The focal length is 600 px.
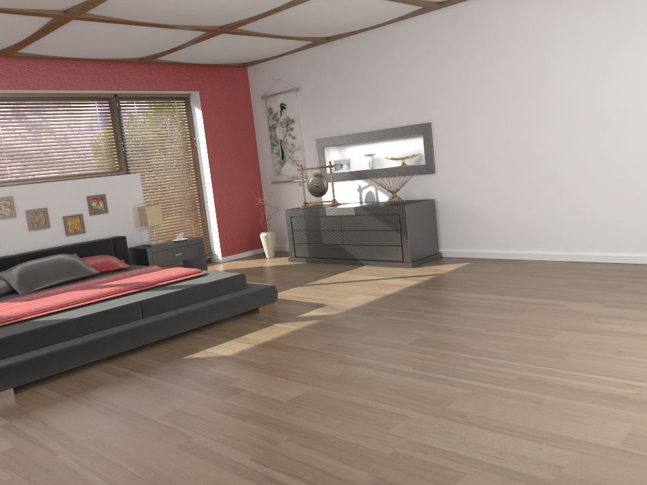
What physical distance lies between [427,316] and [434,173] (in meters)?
2.41

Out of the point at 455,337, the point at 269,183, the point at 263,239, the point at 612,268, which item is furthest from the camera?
the point at 269,183

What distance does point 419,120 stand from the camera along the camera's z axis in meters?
6.08

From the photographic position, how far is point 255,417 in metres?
2.70

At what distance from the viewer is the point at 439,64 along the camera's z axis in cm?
582

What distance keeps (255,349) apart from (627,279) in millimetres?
2774

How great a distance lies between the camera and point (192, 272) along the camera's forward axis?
4783 millimetres

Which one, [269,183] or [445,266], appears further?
[269,183]

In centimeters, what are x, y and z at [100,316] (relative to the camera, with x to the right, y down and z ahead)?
(-144, 47, 385)

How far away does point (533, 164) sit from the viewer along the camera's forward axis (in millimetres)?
5351

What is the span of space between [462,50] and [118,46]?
10.3 ft

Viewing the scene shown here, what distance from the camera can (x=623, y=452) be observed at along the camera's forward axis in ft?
6.77

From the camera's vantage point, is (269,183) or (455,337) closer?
(455,337)

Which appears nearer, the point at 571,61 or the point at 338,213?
the point at 571,61

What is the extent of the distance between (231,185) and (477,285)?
3.85m

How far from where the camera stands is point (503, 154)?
18.1 ft

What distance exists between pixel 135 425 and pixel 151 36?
12.1 feet

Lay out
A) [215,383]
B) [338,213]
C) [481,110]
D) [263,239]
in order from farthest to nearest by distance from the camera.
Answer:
[263,239], [338,213], [481,110], [215,383]

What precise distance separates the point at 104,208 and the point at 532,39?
4.46 meters

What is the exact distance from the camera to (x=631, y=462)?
2000 mm

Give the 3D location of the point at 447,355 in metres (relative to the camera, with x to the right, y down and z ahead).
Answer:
(0.67, 0.61, 3.22)

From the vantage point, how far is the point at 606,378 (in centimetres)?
270

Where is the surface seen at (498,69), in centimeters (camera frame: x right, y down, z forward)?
(158, -156, 542)
